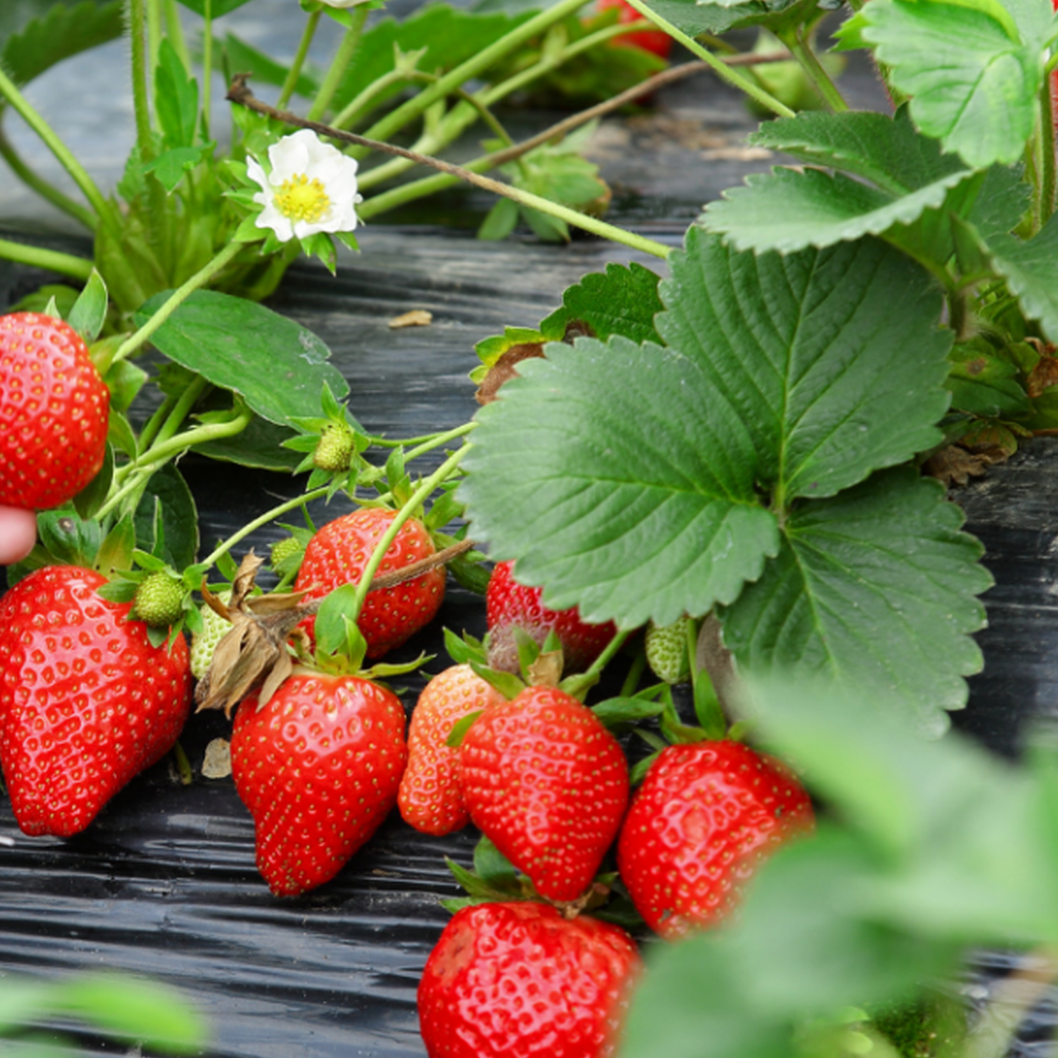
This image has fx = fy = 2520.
Which is closer to the camera if you compare the ripe red strawberry at pixel (525, 1044) and the plant runner stem at pixel (453, 172)? Tell me briefly.

Closer: the ripe red strawberry

What is the distance between the camera and the green stem at pixel (509, 45)? Tell me briefly.

About 554 mm.

How far does the green stem at pixel (509, 45) sit from the ripe red strawberry at pixel (525, 1044)? Tell me briefly.

Just about 246 mm.

